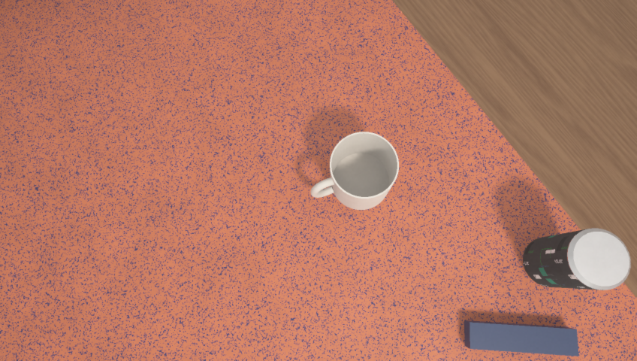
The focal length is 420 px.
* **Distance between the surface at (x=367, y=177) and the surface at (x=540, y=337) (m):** 0.299
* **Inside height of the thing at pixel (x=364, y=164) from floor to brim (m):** 0.087
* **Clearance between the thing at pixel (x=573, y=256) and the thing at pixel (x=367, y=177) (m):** 0.199
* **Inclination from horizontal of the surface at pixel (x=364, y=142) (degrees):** 90
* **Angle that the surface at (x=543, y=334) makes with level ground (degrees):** 0
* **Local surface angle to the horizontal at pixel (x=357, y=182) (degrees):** 0
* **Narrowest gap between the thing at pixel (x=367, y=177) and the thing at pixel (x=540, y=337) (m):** 0.191
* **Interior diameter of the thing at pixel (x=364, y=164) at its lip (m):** 0.081
